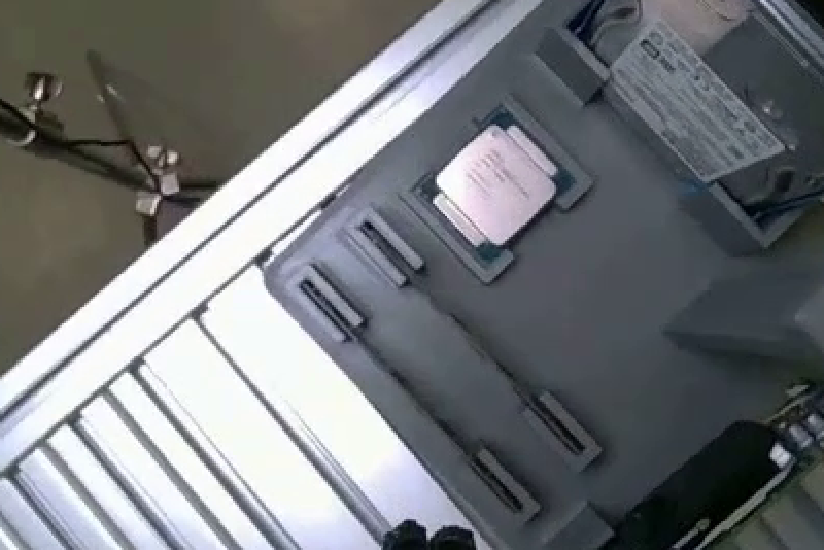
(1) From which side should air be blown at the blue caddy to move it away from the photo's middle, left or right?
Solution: left
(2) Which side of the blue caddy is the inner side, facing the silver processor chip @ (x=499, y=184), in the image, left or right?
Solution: left
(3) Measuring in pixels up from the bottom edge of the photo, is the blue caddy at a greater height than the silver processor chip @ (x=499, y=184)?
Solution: yes
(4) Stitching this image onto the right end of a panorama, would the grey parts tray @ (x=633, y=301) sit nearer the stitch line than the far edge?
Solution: no
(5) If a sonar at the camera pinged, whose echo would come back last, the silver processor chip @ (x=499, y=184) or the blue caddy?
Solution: the silver processor chip
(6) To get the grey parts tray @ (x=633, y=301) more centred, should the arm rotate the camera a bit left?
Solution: no
